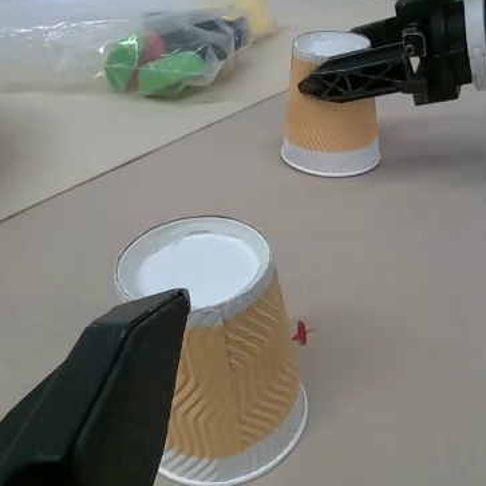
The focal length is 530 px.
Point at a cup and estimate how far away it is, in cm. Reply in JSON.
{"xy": [238, 400], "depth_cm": 18.1}
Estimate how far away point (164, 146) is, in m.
0.408
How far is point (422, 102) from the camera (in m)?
0.333
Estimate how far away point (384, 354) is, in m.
0.248
